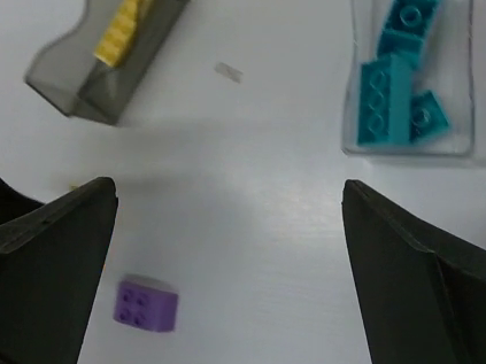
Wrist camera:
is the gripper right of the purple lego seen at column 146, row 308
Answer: yes
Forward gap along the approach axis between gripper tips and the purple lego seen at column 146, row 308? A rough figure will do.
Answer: approx. 5 cm
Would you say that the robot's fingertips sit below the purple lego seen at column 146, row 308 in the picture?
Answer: no
